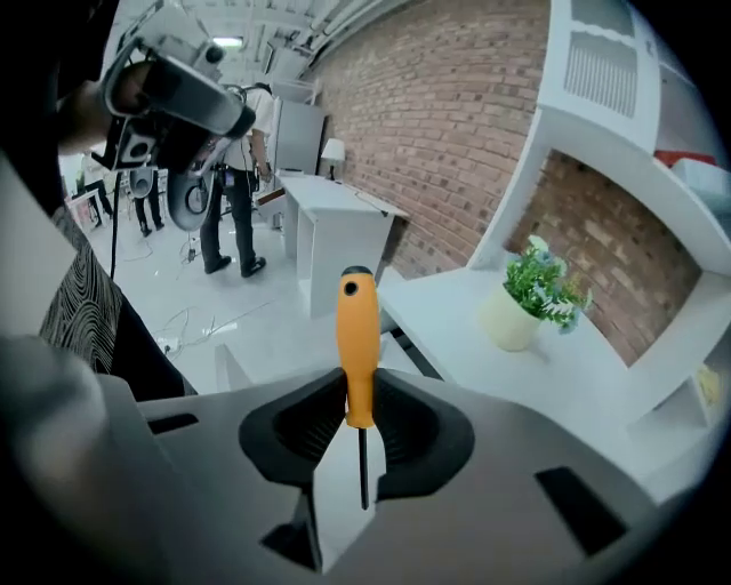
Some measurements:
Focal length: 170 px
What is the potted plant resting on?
The potted plant is on a white desk.
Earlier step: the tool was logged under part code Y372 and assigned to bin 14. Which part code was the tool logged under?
The tool was logged under part code Y372.
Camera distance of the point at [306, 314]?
1.187 m
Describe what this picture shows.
A wide-angle gripper view shows a tool with an orange handle held between black fingers, with white furniture, a potted plant, a brick wall and people in the background.
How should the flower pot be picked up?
Grip the pot's sides gently, keeping it upright.
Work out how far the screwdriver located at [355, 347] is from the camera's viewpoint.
0.103 m
